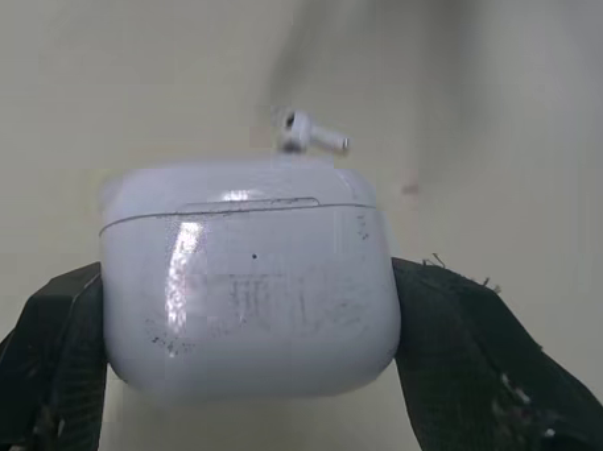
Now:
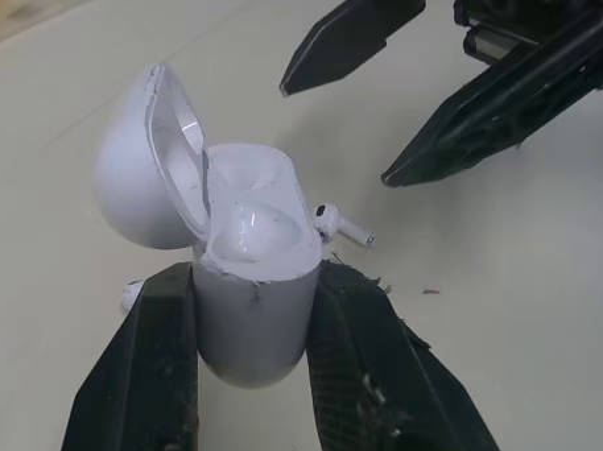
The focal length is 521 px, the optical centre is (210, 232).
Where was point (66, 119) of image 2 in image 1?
[20, 72]
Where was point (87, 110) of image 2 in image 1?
[40, 58]
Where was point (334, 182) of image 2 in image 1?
[302, 90]
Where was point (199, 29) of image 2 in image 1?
out of view
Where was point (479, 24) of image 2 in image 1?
out of view
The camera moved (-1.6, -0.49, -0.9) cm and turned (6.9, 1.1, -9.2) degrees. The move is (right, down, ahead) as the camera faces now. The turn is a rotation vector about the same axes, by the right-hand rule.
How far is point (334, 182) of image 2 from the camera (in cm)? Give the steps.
In image 1: (302, 90)
Lens distortion: small
Without the rotation = (302, 90) rotated by (-6.9, -1.1, 9.2) degrees = (306, 171)
Parallax in x = 306 − 334 = -28 px
Pixels from centre = 306 − 210 = 96 px
Depth = (focal length × move right − pixels from centre × move ahead) / parallax = (521 × (-1.6) − 96 × (-0.9)) / (-28) = (-833.6 − (-86.4)) / (-28) = -747.2 / (-28) = 26.7 cm
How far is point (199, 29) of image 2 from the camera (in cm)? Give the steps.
In image 1: out of view, so can't triangulate
Estimated depth ≈ 42.9 cm
